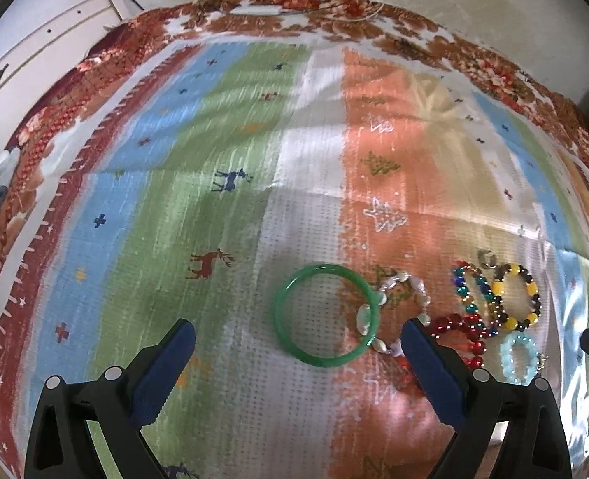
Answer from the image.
[request] Depth check: which is nearer the camera, pixel (x=413, y=152) or pixel (x=156, y=178)? Tell me briefly.
[reply] pixel (x=156, y=178)
[request] At what distance from the camera does the striped cloth at pixel (x=171, y=186) appear? Answer in a sentence.
[reply] It's roughly 21.3 centimetres from the lens.
[request] i need the depth for pixel (x=260, y=106)
Answer in a sentence.
[reply] It's roughly 27.9 centimetres from the lens.
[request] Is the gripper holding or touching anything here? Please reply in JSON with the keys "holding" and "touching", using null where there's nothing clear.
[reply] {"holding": null, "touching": null}
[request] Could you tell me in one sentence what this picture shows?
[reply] An open gripper with two dark fingers is above a striped, patterned cloth on which a green bangle and several colourful beaded bracelets are lying.
[request] I'd like the distance from the camera to pixel (x=451, y=252). Tell me briefly.
[reply] Estimated at 20.0 centimetres.
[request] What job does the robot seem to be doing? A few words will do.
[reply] Probably picking up or sorting bracelets
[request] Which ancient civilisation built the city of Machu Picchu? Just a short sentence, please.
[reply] Machu Picchu was built by the Inca.
